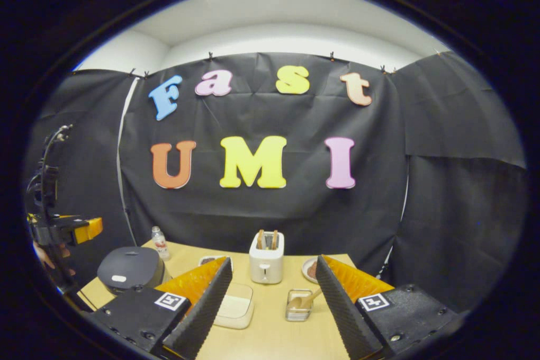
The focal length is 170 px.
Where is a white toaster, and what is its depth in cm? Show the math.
Position in the image: (266, 259)
Edges: (249, 256), (283, 258)
Span in pixels = √((283 - 249)² + (258 - 256)²) = 34 px
True span ≈ 11.9 cm
Depth = focal length × true span / span in pixels = 170 × 11.9 / 34 = 59.5 cm
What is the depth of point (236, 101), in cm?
81.1
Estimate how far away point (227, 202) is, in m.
0.896
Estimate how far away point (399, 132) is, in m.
0.766
